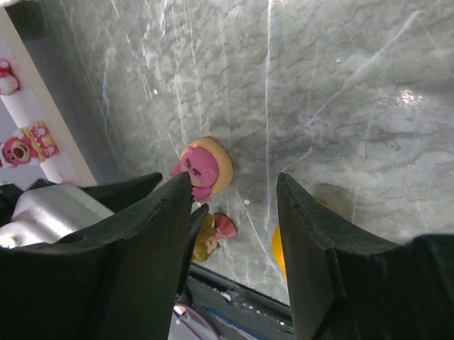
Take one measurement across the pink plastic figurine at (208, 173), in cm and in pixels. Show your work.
Physical size ≈ 5.0 cm
Edge pixels: (186, 149), (223, 189)
Size in the image = √((223 - 186)² + (189 - 149)²) = 54 px
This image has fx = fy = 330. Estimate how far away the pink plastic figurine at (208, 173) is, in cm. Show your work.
Distance from the camera = focal length · physical size / size in the image = 330 · 5.0 / 54 = 30.6 cm
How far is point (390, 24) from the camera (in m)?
0.159
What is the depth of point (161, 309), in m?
0.099
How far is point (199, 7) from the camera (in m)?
0.237
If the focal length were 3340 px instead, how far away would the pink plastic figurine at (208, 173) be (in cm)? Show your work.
Distance from the camera = focal length · physical size / size in the image = 3340 · 5.0 / 54 = 309.3 cm
